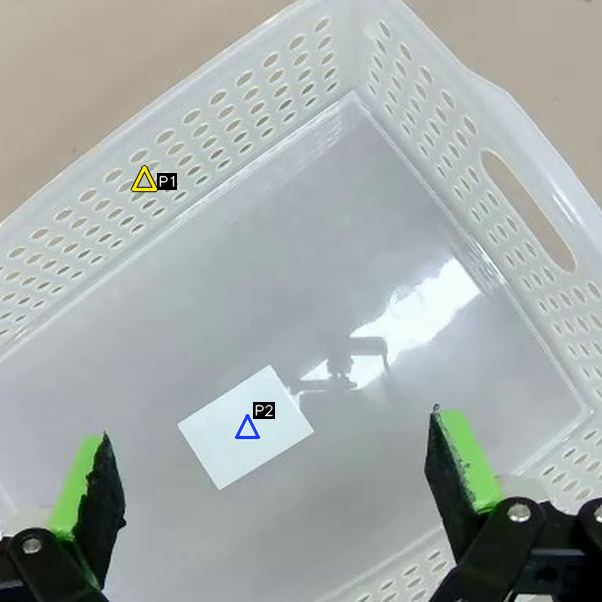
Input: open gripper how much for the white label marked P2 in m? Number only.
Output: 0.036
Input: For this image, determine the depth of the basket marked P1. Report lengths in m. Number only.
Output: 0.214
